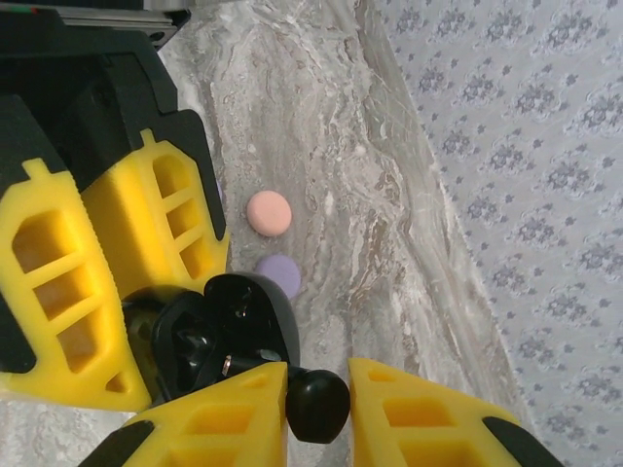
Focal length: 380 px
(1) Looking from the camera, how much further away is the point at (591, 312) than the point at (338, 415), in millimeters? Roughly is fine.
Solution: The depth of the point at (591, 312) exceeds that of the point at (338, 415) by 429 mm.
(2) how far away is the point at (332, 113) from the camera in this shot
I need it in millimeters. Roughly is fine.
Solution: The range from the camera to the point at (332, 113) is 524 mm.
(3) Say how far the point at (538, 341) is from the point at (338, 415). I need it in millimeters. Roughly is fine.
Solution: The estimated distance from the point at (338, 415) to the point at (538, 341) is 605 mm.
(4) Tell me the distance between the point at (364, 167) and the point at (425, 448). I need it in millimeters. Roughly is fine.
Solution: The point at (425, 448) lies at a distance from the point at (364, 167) of about 489 mm.
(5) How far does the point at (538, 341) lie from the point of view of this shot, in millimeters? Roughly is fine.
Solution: As far as I can tell, the point at (538, 341) is 573 mm from the camera.
